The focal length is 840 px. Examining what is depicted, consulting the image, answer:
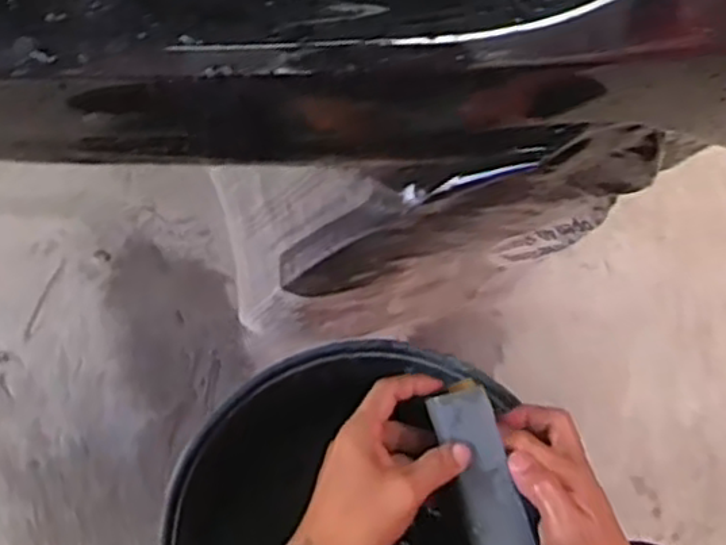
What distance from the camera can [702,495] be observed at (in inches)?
38.56

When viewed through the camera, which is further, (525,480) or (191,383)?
(191,383)

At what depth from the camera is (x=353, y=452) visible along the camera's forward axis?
55.3 centimetres

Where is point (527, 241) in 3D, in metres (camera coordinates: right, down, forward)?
(0.129, -0.025, 0.668)

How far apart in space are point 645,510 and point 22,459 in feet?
2.25

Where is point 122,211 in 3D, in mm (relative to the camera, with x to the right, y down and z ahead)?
(-307, -77, 1051)

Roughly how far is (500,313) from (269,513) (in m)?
0.39

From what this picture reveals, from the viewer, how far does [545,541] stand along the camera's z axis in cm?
55.3

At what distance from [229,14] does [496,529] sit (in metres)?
0.39

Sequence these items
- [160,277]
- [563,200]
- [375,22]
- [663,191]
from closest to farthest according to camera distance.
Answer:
[375,22], [563,200], [160,277], [663,191]

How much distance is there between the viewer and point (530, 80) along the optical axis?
38.2 cm

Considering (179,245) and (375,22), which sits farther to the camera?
(179,245)

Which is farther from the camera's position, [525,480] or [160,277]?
[160,277]

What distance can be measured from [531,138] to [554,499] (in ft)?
0.83

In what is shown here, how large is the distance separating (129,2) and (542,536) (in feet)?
1.36

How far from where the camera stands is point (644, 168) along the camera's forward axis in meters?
0.49

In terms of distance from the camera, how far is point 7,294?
0.98m

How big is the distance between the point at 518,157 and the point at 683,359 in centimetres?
70.4

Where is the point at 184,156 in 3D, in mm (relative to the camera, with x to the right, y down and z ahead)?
(-87, -57, 402)

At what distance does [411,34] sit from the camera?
1.115 ft

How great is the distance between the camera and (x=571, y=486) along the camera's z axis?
56.0cm

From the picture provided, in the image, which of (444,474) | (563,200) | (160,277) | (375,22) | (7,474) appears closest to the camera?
(375,22)

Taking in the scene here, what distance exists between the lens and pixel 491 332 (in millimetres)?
1003
